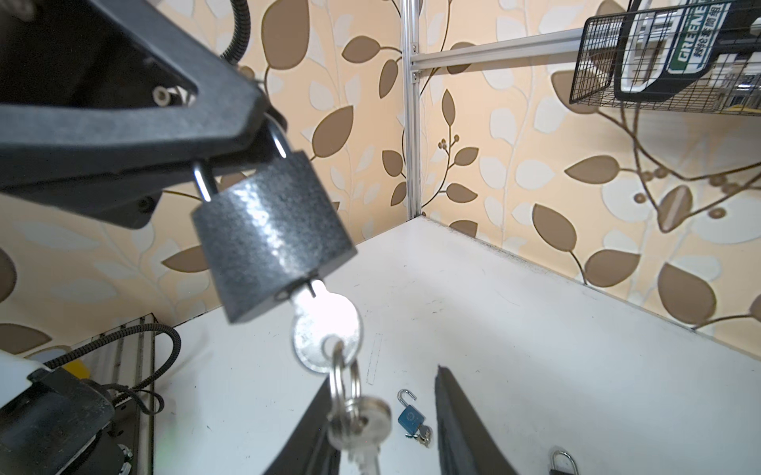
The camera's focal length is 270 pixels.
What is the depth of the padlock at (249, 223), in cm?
6.0
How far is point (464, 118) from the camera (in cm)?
68.3
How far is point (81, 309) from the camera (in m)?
0.484
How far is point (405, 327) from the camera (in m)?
0.482
